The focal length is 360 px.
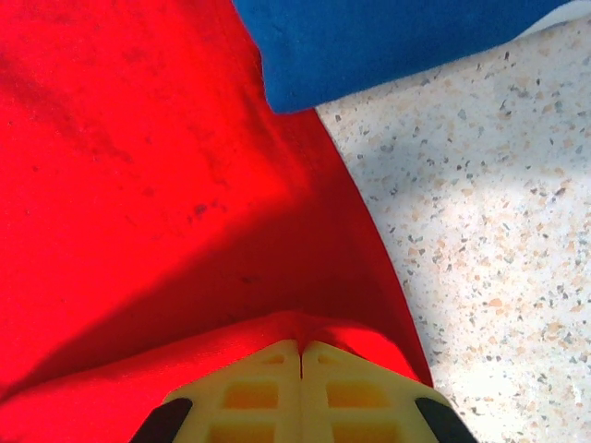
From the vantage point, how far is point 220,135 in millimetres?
150

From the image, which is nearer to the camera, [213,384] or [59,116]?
[213,384]

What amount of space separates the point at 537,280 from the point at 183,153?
148 millimetres

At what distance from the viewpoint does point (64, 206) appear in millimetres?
174

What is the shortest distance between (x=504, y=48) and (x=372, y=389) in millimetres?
118

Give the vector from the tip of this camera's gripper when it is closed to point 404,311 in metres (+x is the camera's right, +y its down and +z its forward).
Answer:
(0.041, -0.001, 0.048)

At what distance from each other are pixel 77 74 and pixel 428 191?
0.16 meters

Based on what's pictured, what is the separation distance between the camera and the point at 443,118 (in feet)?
0.42

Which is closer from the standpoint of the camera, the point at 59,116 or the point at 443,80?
the point at 443,80

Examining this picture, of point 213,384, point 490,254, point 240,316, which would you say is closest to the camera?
point 213,384

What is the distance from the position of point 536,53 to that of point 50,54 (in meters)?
0.20

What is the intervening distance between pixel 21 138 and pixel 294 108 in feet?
0.46

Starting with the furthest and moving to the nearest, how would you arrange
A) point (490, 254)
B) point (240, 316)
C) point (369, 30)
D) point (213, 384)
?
point (240, 316), point (490, 254), point (369, 30), point (213, 384)

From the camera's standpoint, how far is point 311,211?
14.5 cm

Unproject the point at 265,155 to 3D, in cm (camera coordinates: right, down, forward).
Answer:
(-1.3, -2.8, 14.7)

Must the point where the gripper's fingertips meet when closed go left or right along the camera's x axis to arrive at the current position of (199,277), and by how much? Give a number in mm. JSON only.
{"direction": "left", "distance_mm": 45}

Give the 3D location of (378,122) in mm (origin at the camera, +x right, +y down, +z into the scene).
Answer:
(30, -38, 135)

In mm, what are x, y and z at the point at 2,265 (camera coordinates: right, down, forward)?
(-153, 21, 185)

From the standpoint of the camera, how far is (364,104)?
13.5cm

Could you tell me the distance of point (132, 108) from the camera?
0.16 m

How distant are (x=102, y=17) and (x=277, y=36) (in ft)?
0.31

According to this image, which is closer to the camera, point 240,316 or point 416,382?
point 416,382

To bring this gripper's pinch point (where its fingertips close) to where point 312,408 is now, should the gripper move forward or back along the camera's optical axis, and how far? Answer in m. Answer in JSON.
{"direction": "back", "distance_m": 0.033}

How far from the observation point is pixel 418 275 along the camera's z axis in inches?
5.49

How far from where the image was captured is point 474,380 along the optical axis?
0.14 metres

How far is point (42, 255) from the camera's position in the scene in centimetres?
18.1

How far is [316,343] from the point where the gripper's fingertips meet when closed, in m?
0.009
